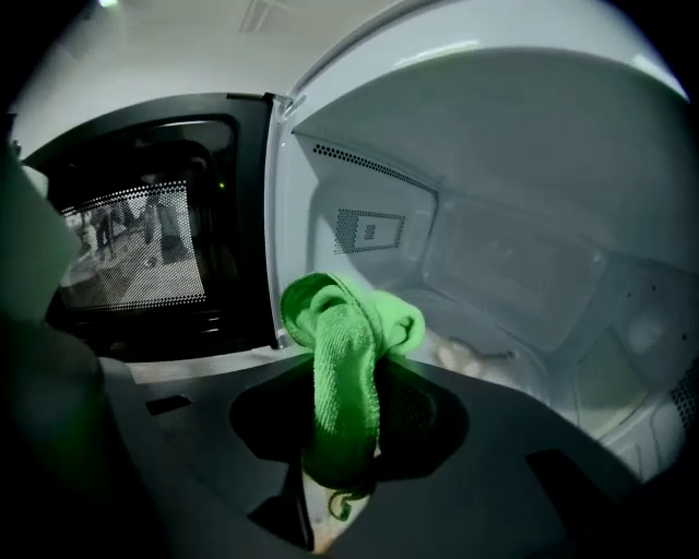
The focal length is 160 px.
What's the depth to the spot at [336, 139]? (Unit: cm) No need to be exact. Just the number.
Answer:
11
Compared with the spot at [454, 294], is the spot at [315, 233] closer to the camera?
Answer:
yes
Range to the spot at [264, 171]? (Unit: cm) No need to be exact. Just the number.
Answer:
10
